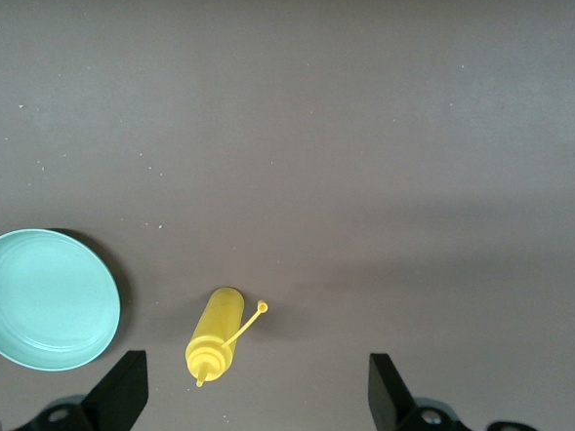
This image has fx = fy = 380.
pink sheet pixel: not in frame
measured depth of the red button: not in view
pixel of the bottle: [217, 343]
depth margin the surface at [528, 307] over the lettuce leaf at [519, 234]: lettuce leaf not found
